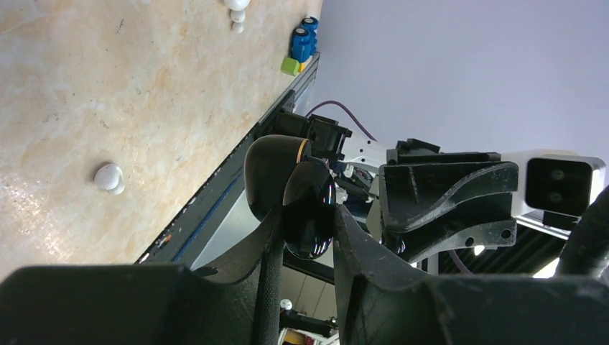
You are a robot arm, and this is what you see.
pixel (480, 217) range from camera ... 0.235m
pixel (37, 65) range from camera ... 0.168m
pixel (323, 279) range from camera ... 4.374m
pixel (564, 94) range from camera ... 0.716m
